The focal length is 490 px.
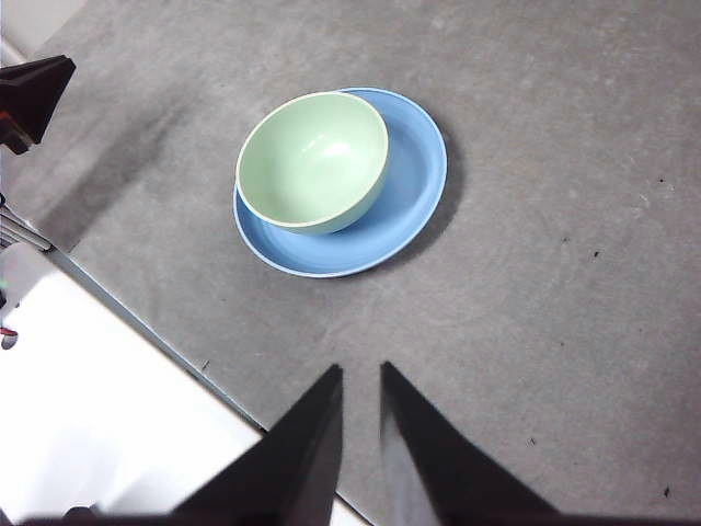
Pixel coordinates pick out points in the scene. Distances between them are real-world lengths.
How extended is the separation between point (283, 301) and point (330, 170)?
5.23 inches

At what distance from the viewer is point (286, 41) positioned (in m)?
0.569

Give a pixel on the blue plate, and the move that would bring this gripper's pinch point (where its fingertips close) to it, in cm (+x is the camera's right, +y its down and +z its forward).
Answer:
(415, 175), offset (5.0, -10.7, 31.9)

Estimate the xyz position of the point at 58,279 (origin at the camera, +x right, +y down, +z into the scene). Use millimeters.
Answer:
(-309, 19, 510)

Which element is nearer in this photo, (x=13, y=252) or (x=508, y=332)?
(x=508, y=332)

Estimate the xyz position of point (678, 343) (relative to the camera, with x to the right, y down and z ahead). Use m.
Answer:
(0.218, 0.056, 0.339)

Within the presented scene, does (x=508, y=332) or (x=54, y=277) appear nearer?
(x=508, y=332)

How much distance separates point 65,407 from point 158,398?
9.5cm

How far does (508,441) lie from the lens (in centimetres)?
34.2

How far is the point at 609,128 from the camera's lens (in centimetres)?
41.7

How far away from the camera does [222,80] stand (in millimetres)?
571

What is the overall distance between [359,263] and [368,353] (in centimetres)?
7.6

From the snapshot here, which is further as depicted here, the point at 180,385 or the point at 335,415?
the point at 180,385

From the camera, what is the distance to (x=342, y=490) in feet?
1.171

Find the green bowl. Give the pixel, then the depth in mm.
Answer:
[314,162], 471 mm

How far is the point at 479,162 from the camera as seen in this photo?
437 millimetres

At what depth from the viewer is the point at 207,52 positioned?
0.598m

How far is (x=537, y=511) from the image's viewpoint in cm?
6.7

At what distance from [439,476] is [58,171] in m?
0.638
